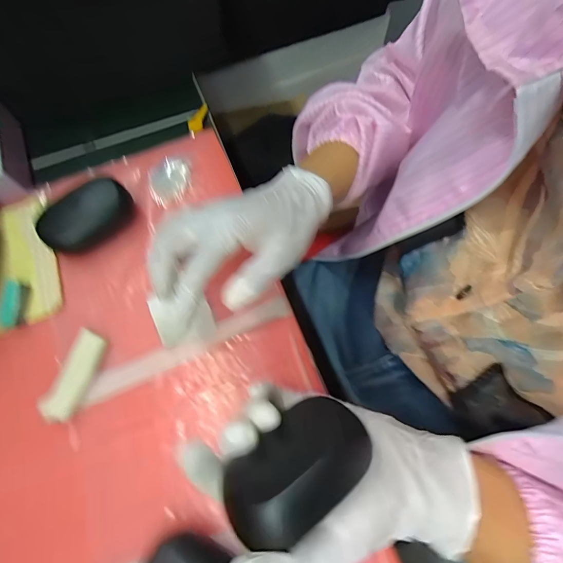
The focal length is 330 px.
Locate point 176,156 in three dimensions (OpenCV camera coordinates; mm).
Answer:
(-112, -134, 358)

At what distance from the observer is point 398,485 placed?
0.594ft

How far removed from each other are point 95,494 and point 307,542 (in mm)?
191

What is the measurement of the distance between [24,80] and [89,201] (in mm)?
185

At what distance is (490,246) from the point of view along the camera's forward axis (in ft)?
0.642

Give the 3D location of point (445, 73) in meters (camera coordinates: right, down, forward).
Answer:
(0.109, -0.138, 0.223)

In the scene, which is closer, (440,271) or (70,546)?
(440,271)

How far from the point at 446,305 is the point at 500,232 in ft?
0.169

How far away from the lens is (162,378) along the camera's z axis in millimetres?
281

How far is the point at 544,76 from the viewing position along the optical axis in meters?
0.141

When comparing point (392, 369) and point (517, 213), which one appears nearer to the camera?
point (517, 213)

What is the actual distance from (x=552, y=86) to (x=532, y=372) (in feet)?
0.428

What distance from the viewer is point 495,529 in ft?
0.631

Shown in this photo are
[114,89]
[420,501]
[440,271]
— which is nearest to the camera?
[420,501]

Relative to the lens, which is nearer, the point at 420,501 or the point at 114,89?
the point at 420,501

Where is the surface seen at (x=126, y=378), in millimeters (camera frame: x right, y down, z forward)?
(-130, 81, 280)

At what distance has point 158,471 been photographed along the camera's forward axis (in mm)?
261

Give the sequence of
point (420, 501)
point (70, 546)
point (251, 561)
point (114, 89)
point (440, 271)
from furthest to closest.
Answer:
1. point (114, 89)
2. point (70, 546)
3. point (440, 271)
4. point (420, 501)
5. point (251, 561)

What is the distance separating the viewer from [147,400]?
0.277 meters

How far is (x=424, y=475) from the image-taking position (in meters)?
0.189

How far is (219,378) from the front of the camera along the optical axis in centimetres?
28.1

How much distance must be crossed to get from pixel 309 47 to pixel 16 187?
731 mm

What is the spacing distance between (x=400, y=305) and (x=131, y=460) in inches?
10.10
